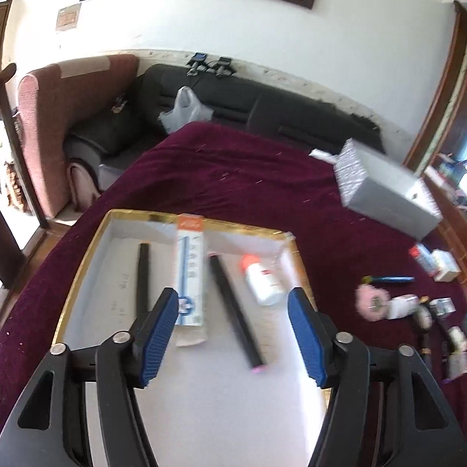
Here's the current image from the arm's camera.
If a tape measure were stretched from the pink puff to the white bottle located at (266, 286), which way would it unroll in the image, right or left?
left
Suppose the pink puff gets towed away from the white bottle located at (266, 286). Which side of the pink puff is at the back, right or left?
left
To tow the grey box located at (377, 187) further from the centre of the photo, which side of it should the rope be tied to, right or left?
right
